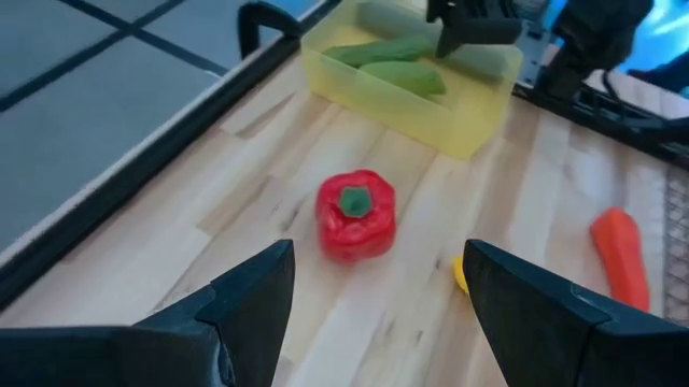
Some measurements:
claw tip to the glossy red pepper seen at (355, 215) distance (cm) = 18.1
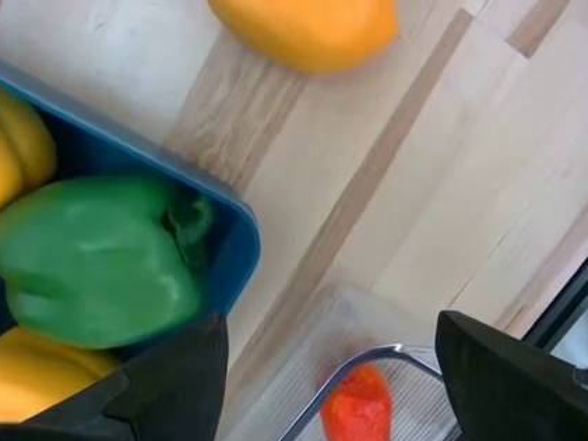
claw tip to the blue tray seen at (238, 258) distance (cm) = 8.6
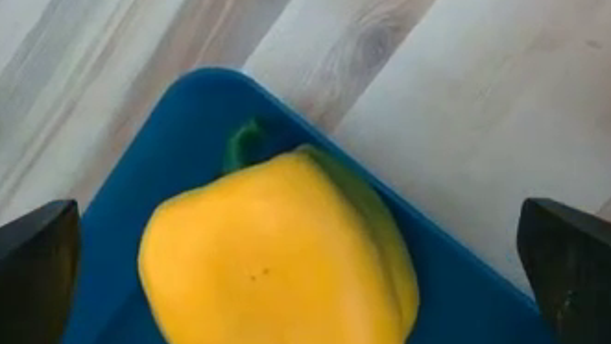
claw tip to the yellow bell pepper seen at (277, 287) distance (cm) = 5.6
